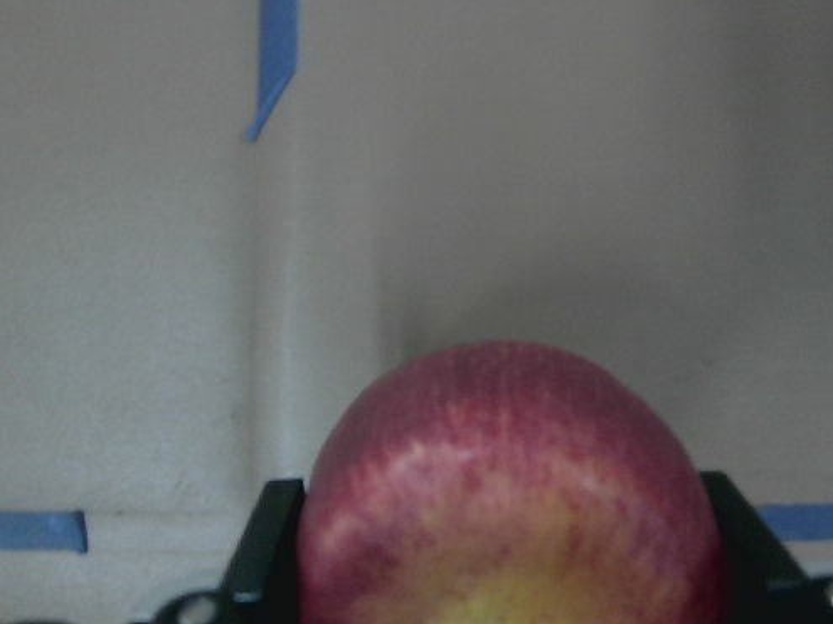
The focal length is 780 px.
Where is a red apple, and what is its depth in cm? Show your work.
Pixel: (495, 486)
Edge pixels: (310, 485), (700, 485)
Span in pixels = 700 − 310 = 390 px
Actual span ≈ 6.9 cm
Distance from the camera = focal length × actual span / span in pixels = 780 × 6.9 / 390 = 13.8 cm
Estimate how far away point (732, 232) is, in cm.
20.5
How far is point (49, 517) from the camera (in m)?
0.202
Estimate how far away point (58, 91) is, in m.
0.202
